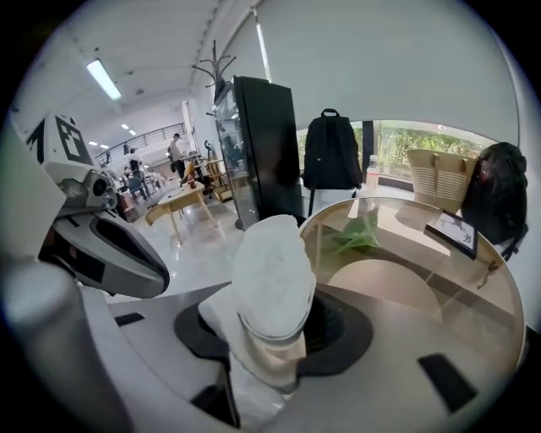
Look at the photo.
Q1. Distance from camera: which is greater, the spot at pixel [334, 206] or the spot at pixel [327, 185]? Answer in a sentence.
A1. The spot at pixel [327, 185] is the more distant one.

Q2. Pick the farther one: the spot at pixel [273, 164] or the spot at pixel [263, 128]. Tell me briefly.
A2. Looks like the spot at pixel [273, 164].

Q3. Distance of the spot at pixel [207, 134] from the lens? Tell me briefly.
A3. Somewhere near 259.2 cm.

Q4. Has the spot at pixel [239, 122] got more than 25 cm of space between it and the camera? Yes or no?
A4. Yes

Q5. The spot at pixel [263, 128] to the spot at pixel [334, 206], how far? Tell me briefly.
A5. roughly 59.3 cm

